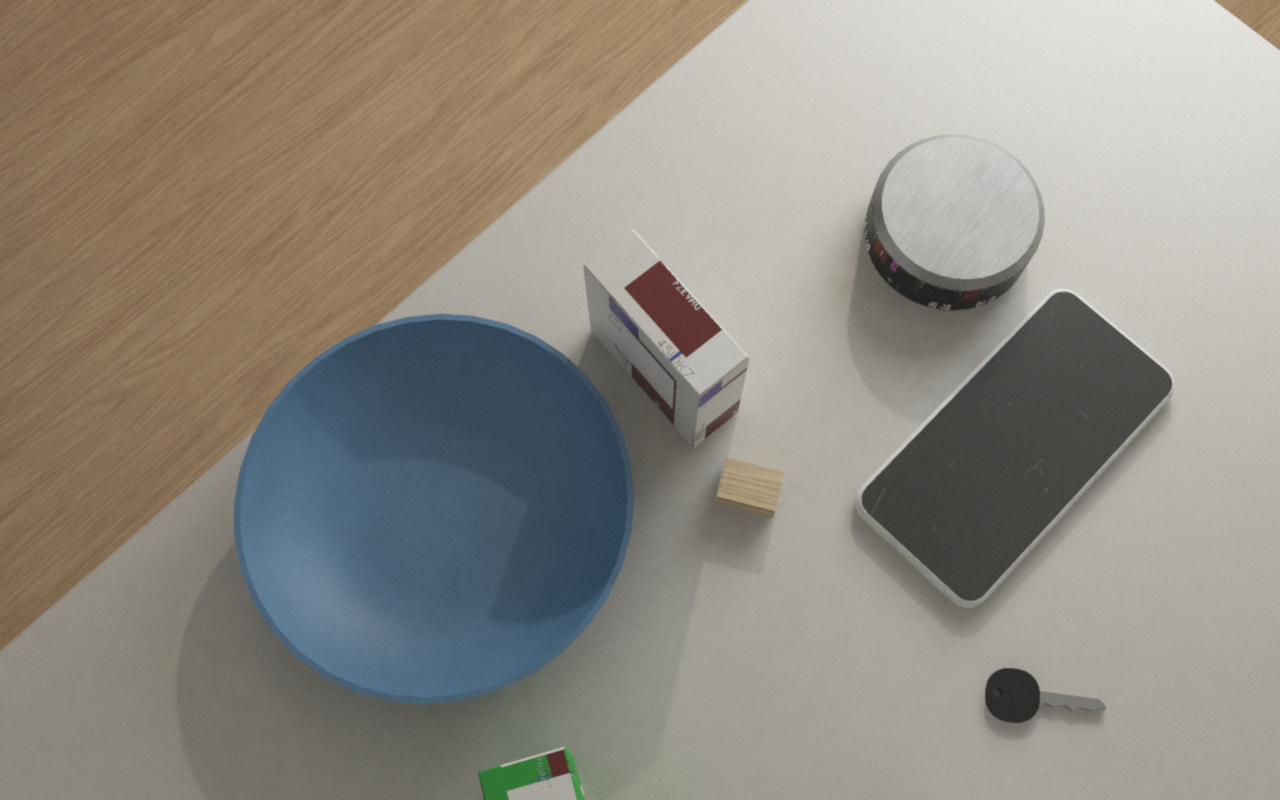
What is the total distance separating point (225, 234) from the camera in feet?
4.691

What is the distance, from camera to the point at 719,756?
0.606 meters

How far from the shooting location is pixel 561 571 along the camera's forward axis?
62.1 cm

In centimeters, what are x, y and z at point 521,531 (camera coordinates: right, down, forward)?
(-5.7, 6.3, 63.5)

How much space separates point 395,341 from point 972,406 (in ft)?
0.925

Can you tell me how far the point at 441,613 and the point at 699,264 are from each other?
8.59 inches

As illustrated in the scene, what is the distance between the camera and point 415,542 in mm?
634

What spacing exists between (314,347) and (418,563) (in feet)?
2.640

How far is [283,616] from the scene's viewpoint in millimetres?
597

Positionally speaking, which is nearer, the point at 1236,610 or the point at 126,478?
the point at 1236,610

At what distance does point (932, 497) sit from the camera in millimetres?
635

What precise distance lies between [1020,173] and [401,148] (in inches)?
36.82

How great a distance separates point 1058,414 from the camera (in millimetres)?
647

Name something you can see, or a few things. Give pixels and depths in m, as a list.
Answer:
- bowl [433, 508]: 0.639 m
- can [953, 222]: 0.650 m

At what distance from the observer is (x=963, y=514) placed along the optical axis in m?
0.632

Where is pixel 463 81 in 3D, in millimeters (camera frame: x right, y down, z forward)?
(-198, -356, 1486)

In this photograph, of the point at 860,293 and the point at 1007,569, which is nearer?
the point at 1007,569

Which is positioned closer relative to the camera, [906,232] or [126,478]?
[906,232]
